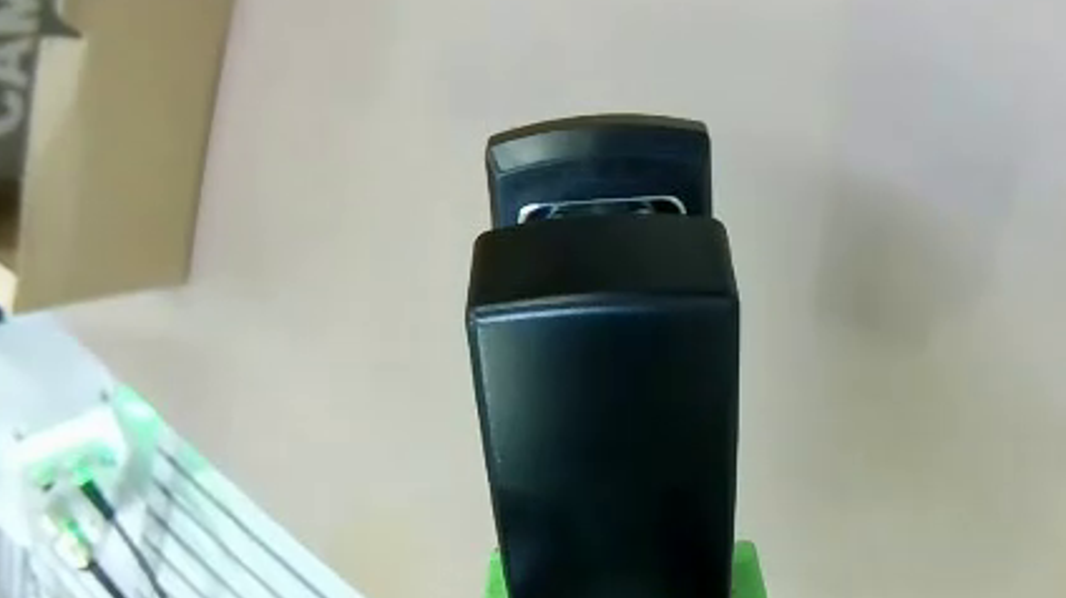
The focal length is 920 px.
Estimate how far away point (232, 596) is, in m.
0.622
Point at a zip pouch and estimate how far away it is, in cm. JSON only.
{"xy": [11, 41], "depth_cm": 33.7}
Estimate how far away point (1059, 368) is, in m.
0.218
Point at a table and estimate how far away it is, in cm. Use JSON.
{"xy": [949, 139], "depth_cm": 22.0}
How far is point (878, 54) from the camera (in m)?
0.224
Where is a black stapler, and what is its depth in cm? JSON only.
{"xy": [602, 363], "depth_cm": 9.6}
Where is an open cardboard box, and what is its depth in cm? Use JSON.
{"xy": [147, 36], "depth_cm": 29.8}
